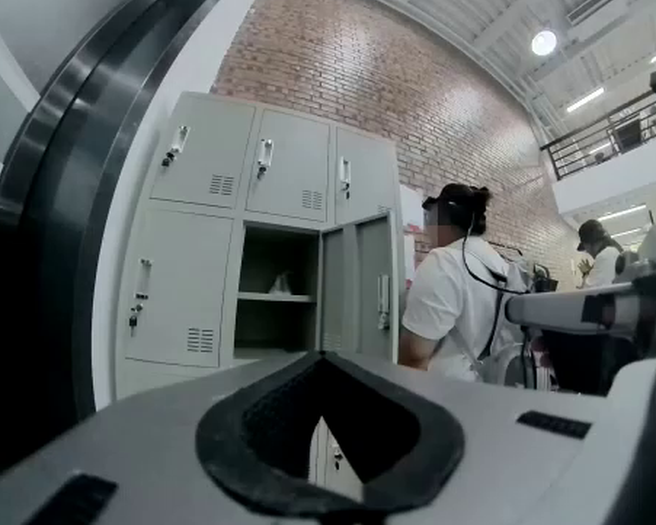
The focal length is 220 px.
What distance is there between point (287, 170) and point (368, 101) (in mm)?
1369

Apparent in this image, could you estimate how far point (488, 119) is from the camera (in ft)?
8.10

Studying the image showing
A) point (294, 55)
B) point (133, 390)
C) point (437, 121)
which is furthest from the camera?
point (437, 121)

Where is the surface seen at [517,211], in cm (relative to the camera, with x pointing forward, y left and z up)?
(223.7, -237.9, 60.9)

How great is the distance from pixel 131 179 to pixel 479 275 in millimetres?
1027

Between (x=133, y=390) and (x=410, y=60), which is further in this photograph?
(x=410, y=60)

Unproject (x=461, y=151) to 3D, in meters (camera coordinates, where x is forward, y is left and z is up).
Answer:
(1.907, -1.384, 1.118)

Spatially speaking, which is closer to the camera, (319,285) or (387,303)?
(387,303)

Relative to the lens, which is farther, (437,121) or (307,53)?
(437,121)

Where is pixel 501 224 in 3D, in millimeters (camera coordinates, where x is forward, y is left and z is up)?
(1990, -1851, 383)

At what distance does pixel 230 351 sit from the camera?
53.6 cm

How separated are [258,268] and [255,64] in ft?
4.79

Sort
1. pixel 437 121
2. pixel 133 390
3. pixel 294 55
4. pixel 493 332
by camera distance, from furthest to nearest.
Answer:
pixel 437 121
pixel 294 55
pixel 493 332
pixel 133 390

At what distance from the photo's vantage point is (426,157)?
1641 mm

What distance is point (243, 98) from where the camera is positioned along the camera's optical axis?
1.09 meters

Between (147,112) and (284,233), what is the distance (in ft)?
1.94

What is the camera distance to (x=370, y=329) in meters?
0.51

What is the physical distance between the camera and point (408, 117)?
5.435 feet

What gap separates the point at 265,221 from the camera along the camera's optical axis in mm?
629

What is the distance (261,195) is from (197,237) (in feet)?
0.74

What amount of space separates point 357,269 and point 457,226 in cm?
44.1

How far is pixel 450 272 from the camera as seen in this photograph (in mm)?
569

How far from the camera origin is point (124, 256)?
1.580 feet
